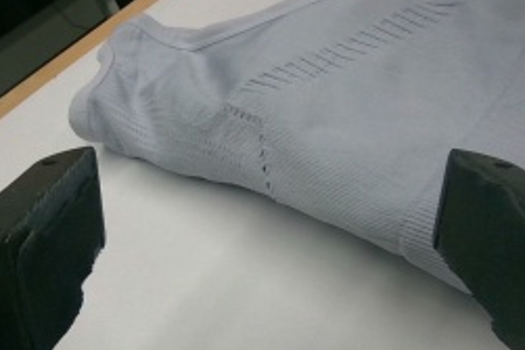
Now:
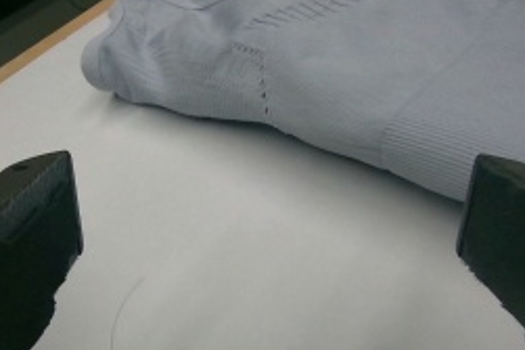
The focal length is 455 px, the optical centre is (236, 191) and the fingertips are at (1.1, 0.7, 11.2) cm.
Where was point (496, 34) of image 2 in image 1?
[520, 93]
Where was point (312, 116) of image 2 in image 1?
[320, 198]
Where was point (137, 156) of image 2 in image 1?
[129, 220]
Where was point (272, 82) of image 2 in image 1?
[273, 155]
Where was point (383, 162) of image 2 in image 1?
[399, 251]
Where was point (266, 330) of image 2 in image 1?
out of view
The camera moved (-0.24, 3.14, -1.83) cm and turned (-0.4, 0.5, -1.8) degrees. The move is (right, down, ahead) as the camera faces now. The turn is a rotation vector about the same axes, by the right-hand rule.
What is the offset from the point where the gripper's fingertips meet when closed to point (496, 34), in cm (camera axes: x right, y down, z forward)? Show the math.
Match in image 1: (520, 93)
Lens distortion: small
Without the rotation = (520, 93) rotated by (0.4, -0.5, 1.8) degrees = (518, 99)
Disparity in y = 99 - 34 = 65 px
Pixels from centre = 99 - 191 = -92 px
Depth = (focal length × move down - pixels from centre × move ahead) / disparity = (455 × 3.14 - (-92) × (-1.83)) / 65 = (1428.7 - 168.36) / 65 = 1260.34 / 65 = 19.4 cm
Right of the camera ≈ 11.2 cm
Down from the camera ≈ -6.8 cm
From the fingertips = (right, down, depth) - fingertips = (11.2, -6.8, 19.4) - (1.1, 0.7, 11.2) = (10.1, -7.5, 8.2) cm
Is that point where the fingertips would close? no
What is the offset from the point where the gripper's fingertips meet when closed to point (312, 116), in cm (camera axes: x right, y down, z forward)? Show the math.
Match in image 1: (320, 198)
Lens distortion: small
Without the rotation = (320, 198) rotated by (0.4, -0.5, 1.8) degrees = (316, 197)
Disparity in y = 197 - 116 = 81 px
Pixels from centre = 197 - 191 = 6 px
Depth = (focal length × move down - pixels from centre × move ahead) / disparity = (455 × 3.14 - 6 × (-1.83)) / 81 = (1428.7 - (-10.98)) / 81 = 1439.68 / 81 = 17.8 cm
Right of the camera = (x - centre x) × depth / focal length = (312 - 236) × 17.8 / 455 = 3.0 cm
Down from the camera = (y - centre y) × depth / focal length = (116 - 191) × 17.8 / 455 = -2.9 cm
From the fingertips = (right, down, depth) - fingertips = (3.0, -2.9, 17.8) - (1.1, 0.7, 11.2) = (1.9, -3.6, 6.6) cm
Is that point where the fingertips would close? no
